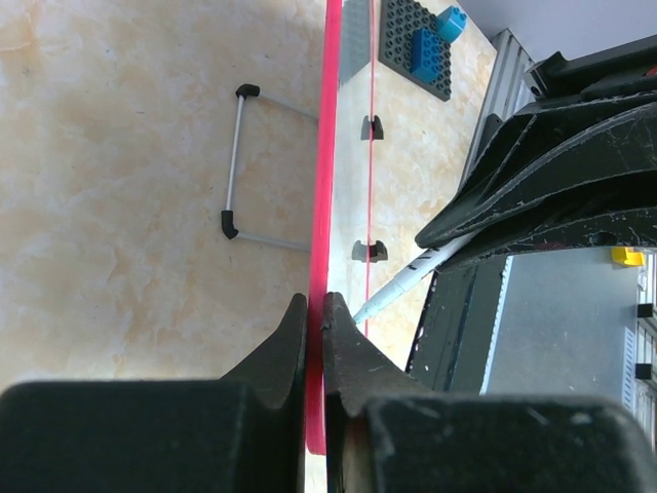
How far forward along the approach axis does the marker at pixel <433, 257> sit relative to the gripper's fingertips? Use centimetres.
5.5
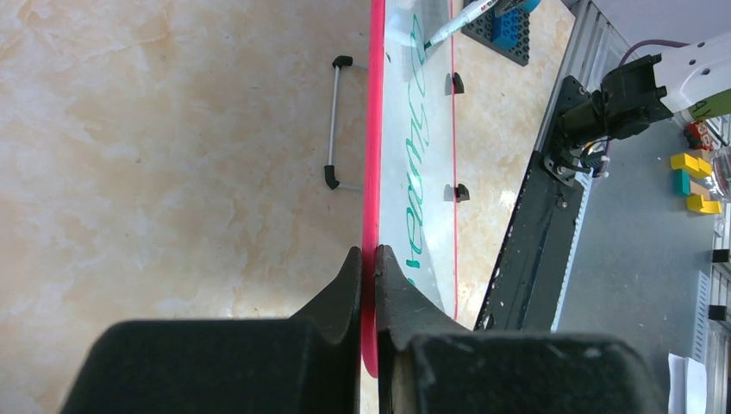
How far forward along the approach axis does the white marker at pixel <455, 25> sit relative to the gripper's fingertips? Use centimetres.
18.9
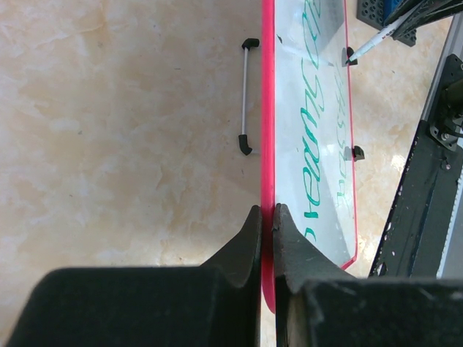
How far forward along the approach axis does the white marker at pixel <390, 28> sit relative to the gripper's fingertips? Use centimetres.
25.3
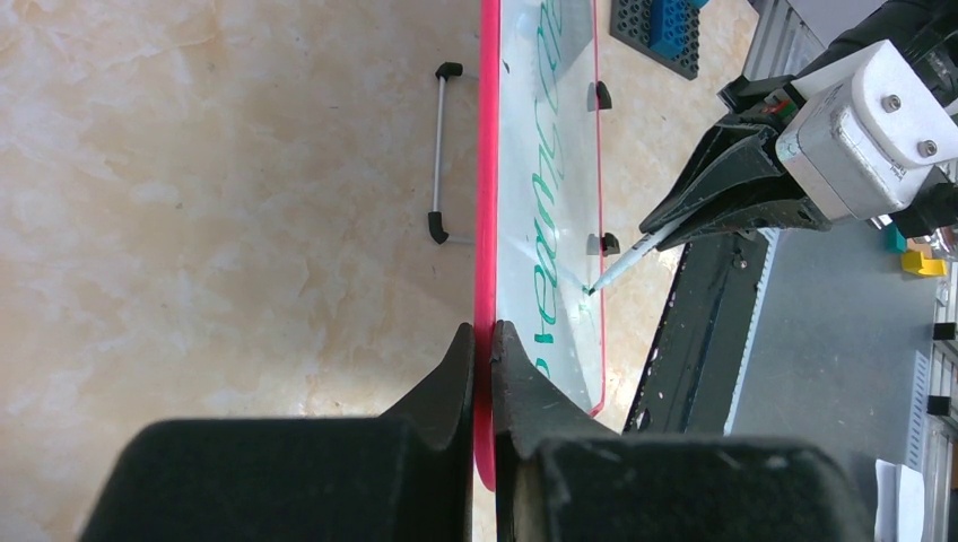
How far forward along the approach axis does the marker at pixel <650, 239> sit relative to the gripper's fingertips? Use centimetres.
14.1
